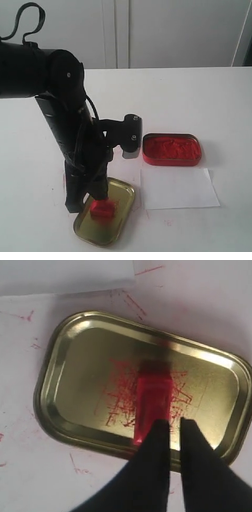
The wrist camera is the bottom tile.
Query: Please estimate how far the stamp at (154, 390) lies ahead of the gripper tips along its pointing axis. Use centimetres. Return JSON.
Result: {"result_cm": 5.4}
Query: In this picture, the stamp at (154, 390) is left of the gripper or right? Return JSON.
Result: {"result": "left"}
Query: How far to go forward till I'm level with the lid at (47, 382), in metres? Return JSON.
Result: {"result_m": 0.061}
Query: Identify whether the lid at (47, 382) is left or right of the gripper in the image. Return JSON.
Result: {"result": "left"}
